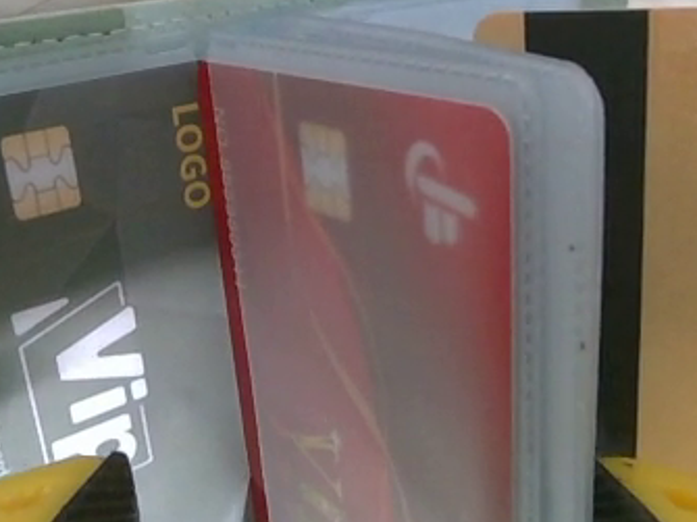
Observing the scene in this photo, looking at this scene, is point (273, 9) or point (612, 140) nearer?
point (612, 140)

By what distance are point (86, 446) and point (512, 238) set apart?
74 mm

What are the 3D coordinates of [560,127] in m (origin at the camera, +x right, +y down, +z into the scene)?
(0.018, -0.011, 0.067)

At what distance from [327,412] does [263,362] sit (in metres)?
0.01

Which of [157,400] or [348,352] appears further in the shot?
[157,400]

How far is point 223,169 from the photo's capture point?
4.49 inches

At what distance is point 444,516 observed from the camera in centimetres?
9.6

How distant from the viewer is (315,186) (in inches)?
3.77

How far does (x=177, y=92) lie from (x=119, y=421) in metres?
0.05

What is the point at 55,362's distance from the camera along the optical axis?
11.2cm

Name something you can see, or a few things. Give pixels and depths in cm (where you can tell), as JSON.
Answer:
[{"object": "clear leaf", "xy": [558, 231]}, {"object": "red card", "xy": [381, 379], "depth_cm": 9.7}]

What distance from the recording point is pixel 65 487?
82 millimetres

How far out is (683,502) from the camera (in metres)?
0.08

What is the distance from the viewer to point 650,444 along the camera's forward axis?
9.5 cm

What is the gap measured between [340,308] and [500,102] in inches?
1.53

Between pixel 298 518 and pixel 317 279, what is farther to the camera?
pixel 298 518

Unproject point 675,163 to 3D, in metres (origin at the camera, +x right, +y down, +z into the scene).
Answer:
(0.033, -0.010, 0.081)

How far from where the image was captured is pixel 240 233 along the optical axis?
11.6 cm
